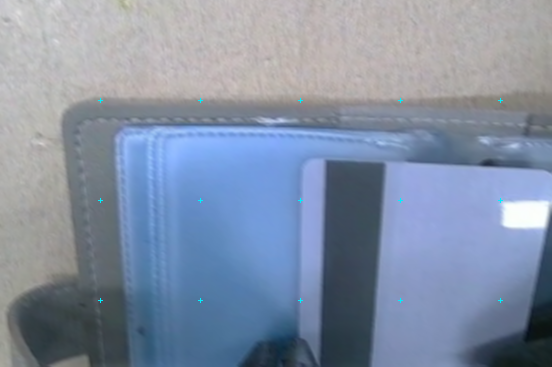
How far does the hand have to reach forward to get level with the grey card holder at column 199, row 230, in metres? 0.013
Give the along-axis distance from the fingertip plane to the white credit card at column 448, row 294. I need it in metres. 0.006
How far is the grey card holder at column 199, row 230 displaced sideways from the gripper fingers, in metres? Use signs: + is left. 0.017
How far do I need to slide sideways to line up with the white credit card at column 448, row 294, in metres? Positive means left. -0.039
